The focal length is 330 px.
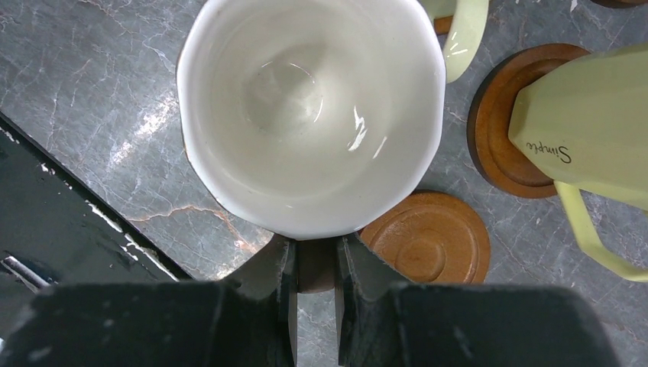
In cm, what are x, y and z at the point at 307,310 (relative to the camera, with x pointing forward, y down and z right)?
(25.7, 9.7, -1.1)

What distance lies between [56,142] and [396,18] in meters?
0.22

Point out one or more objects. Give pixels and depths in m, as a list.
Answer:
- cream-yellow cup [588, 130]: 0.158 m

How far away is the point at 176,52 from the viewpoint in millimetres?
206

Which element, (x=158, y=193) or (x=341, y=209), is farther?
(x=158, y=193)

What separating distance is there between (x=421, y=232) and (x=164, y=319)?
233 millimetres

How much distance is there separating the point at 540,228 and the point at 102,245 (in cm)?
33.1

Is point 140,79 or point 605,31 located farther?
point 605,31

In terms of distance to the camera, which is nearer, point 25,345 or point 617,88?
point 25,345

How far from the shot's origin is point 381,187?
111mm

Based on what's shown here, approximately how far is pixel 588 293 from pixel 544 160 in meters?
0.17

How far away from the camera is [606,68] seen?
0.16 meters

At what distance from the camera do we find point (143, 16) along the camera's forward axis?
20.0cm

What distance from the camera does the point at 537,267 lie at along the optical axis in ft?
0.90

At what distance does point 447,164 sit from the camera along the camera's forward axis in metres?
0.24

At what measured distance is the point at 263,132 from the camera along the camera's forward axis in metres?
0.13

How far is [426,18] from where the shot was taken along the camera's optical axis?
0.308 feet

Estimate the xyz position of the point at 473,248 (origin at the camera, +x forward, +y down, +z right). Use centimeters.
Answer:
(25.0, 4.8, 11.5)
